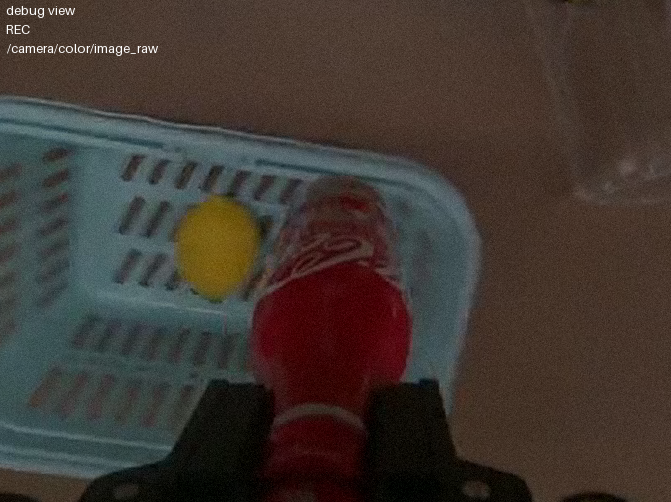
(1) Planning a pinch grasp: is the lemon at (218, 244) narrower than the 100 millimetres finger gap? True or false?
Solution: true
